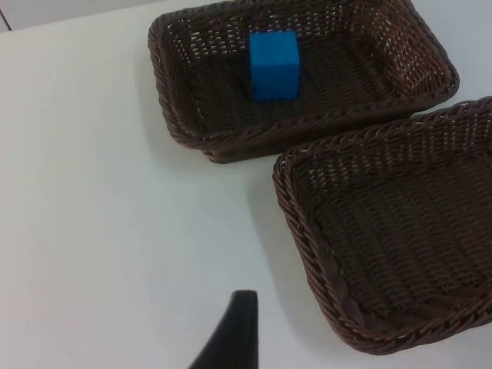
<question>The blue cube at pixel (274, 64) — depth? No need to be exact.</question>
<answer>approximately 48 centimetres</answer>
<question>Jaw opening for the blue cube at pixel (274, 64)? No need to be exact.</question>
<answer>approximately 5 centimetres</answer>
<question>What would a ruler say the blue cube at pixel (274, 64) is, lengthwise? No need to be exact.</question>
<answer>approximately 7 centimetres</answer>
